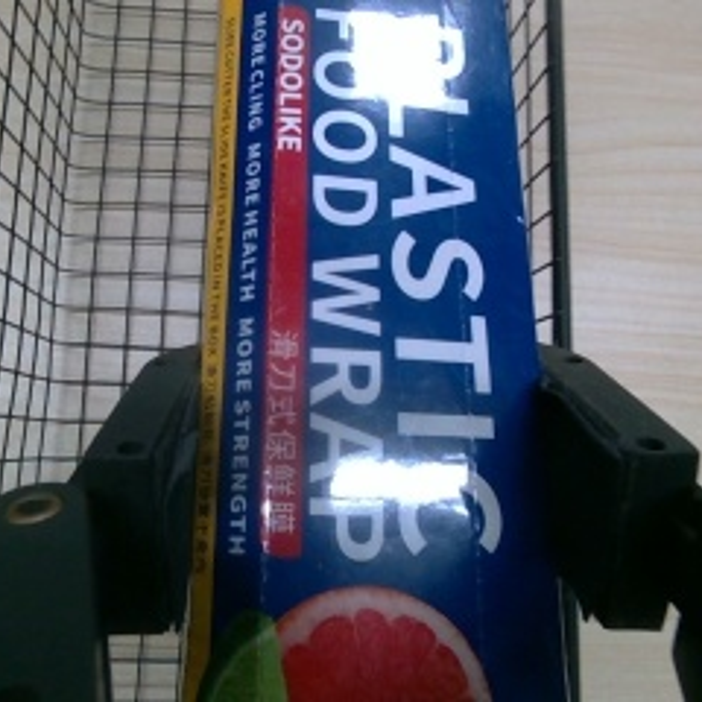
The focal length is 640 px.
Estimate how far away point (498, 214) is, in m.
0.094
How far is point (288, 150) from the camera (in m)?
0.091
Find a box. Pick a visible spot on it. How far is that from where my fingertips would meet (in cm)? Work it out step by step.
Where the fingertips would meet: at (355, 393), depth ≈ 11.4 cm
Box: at (375, 592), depth ≈ 7.5 cm
Ahead = object depth − fingertip depth = 7.5 − 11.4 = -3.9 cm
Right of the fingertips ≈ -0.1 cm
Down from the fingertips ≈ 2.1 cm
Distance = √(ahead² + right² + down²) = √((-3.9)² + (-0.1)² + 2.1²) = 4.4 cm
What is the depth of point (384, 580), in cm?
7.5
